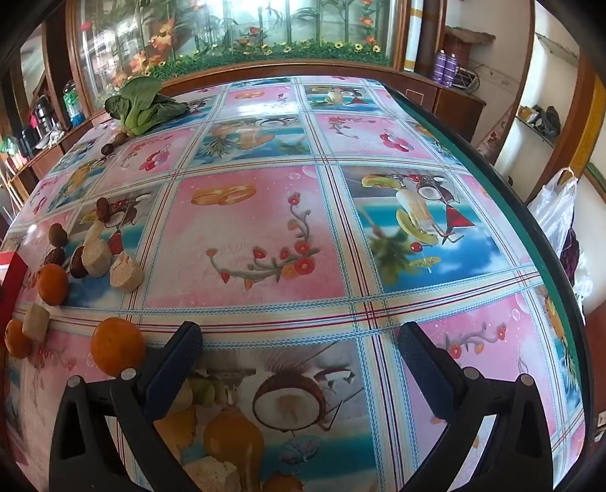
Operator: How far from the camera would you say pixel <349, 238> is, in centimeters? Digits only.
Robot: 14.5
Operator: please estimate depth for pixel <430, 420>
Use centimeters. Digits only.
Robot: 7.8
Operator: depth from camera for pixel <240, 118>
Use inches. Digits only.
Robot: 10.7
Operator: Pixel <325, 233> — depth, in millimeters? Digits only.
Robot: 147
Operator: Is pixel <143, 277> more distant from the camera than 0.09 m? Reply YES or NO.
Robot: YES.
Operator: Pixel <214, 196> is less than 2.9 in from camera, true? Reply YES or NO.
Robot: NO.
